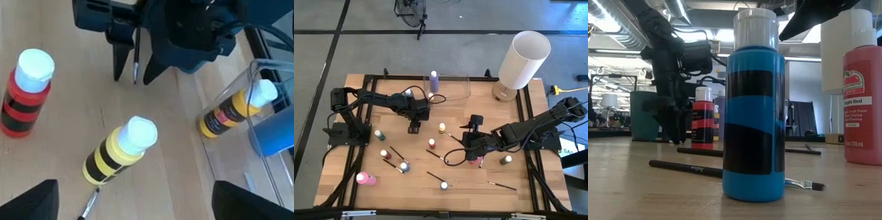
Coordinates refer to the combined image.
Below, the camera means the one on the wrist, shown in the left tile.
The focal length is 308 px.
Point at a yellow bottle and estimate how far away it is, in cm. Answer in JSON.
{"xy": [235, 113], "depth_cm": 36.2}
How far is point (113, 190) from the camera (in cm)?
32.3
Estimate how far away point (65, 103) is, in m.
0.343
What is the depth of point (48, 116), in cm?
32.7
